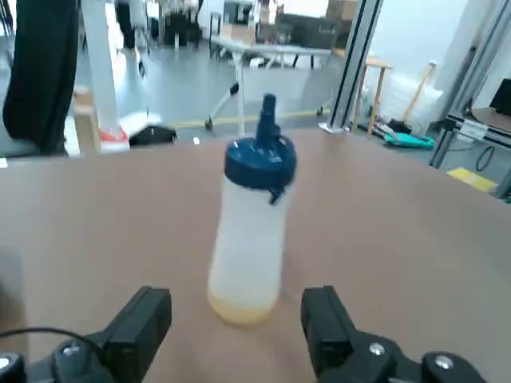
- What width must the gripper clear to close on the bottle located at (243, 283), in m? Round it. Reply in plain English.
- In reality, the bottle located at (243, 283) is 0.05 metres wide.
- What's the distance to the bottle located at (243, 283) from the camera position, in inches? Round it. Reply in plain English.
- The bottle located at (243, 283) appears at a camera distance of 10 inches.
